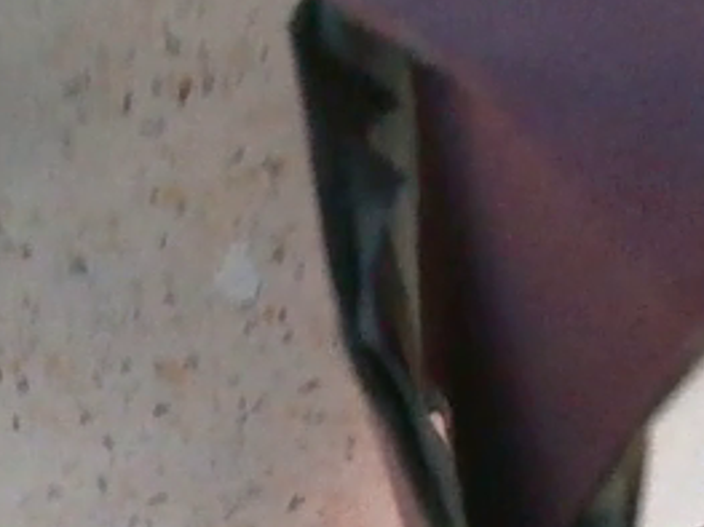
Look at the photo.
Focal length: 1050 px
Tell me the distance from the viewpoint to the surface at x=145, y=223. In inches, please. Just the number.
6.8
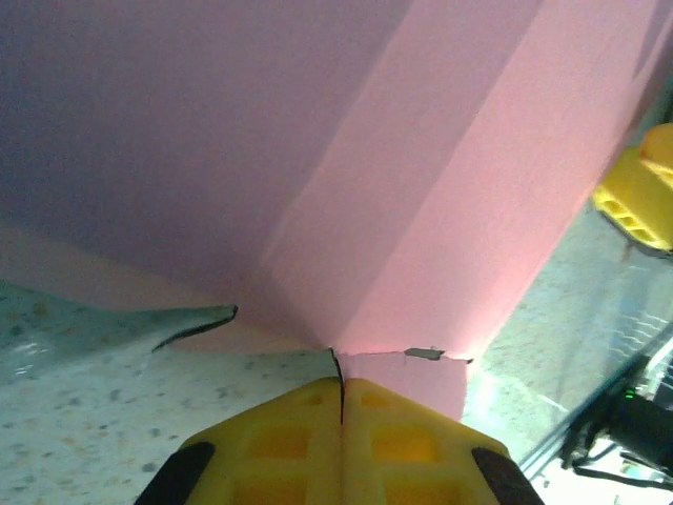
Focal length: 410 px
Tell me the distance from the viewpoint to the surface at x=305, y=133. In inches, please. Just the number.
4.1
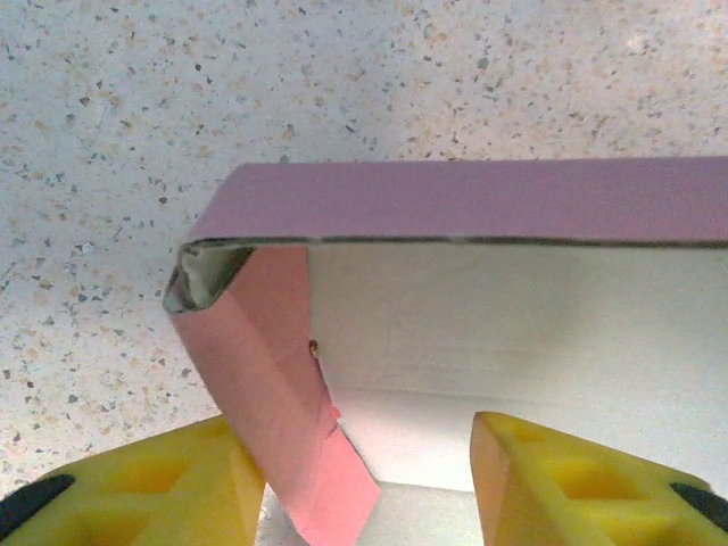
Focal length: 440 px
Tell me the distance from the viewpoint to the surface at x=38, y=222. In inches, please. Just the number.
5.4
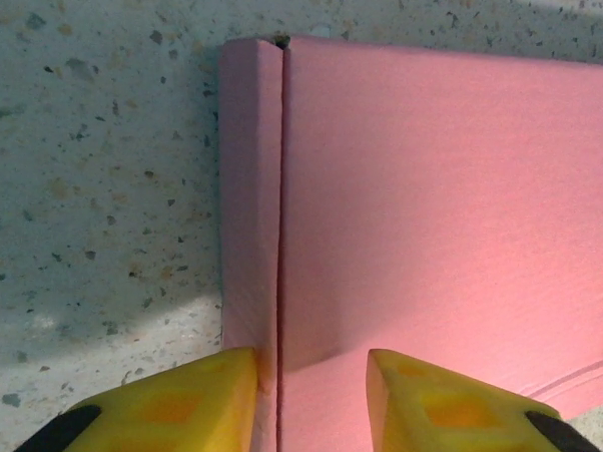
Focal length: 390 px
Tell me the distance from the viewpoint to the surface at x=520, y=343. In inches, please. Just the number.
5.7
